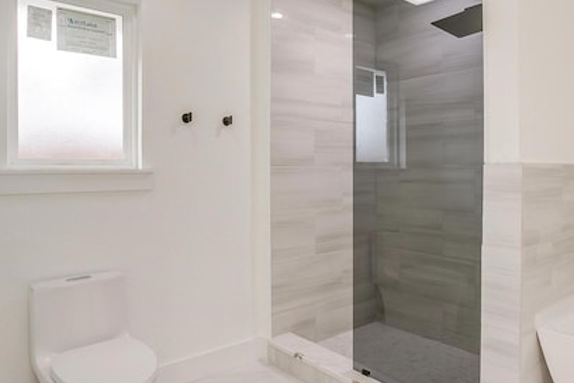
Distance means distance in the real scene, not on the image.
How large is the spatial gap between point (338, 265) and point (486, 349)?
5.05 ft

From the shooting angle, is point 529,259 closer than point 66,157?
Yes

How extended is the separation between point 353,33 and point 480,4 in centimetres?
111

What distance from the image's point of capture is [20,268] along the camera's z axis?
7.22 ft

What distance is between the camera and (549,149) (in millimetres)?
1807

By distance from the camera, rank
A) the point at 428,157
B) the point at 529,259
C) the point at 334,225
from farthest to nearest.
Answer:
1. the point at 334,225
2. the point at 428,157
3. the point at 529,259

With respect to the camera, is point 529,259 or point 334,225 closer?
point 529,259

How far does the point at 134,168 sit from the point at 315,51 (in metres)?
1.42

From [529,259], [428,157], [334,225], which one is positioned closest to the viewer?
[529,259]

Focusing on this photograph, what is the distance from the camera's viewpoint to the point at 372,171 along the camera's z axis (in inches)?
119

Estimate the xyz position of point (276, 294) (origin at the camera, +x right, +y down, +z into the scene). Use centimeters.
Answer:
(-6, 65, 298)

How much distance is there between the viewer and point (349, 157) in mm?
3254

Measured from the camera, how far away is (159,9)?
8.28ft

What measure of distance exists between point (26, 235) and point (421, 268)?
208 cm

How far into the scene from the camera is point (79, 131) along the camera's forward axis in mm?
2421

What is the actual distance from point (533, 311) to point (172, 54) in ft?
7.12

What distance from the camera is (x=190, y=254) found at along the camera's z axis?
8.86 ft

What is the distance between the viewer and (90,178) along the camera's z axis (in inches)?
92.2

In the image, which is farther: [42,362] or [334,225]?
[334,225]

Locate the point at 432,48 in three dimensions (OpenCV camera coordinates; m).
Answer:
(0.84, -0.82, 2.54)

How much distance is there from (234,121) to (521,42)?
1689 mm

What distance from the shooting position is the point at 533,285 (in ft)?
5.66

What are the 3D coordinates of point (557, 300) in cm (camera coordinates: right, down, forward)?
(115, 46, 187)
